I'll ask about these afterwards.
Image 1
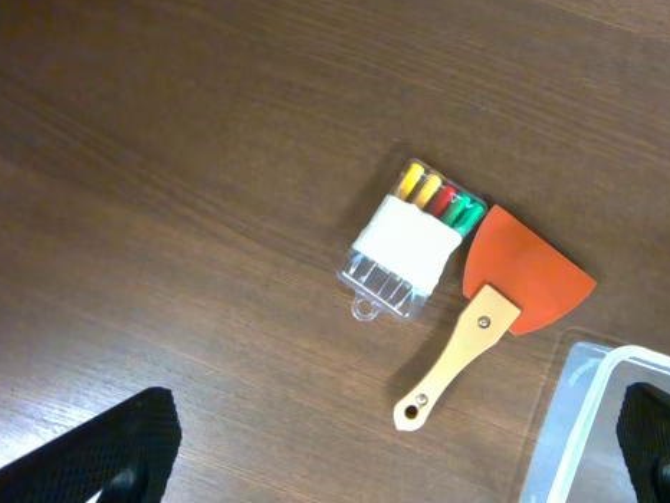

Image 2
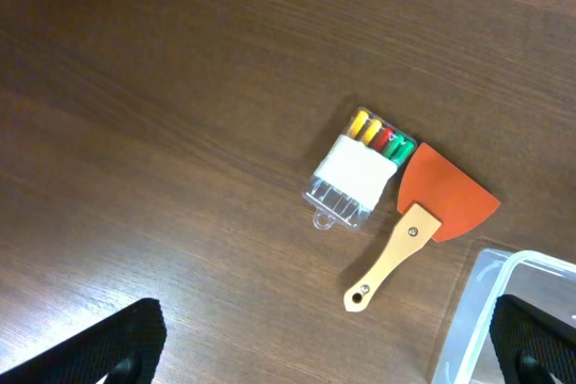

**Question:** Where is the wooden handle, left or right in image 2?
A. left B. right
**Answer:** B

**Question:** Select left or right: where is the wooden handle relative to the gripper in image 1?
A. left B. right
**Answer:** B

